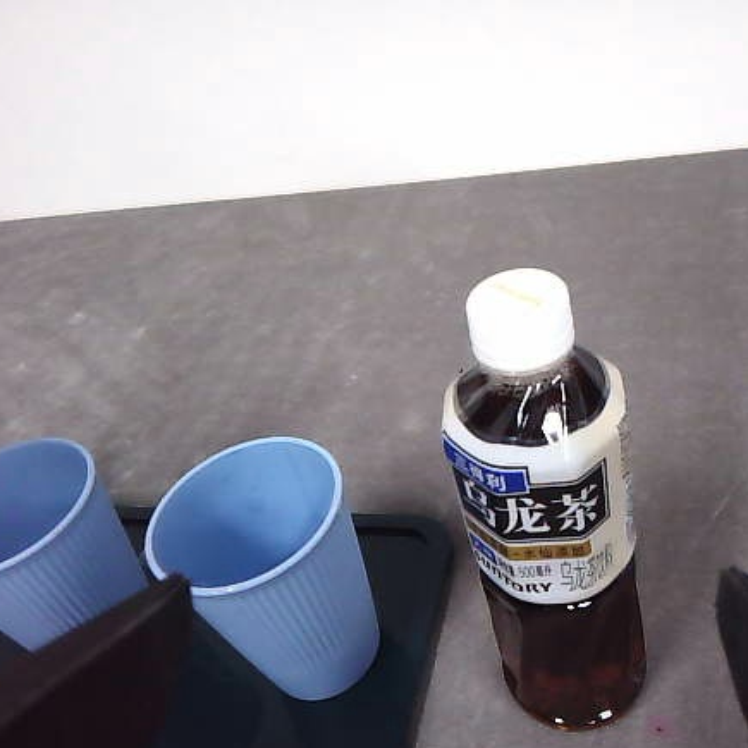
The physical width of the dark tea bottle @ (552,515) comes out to 0.055 metres.
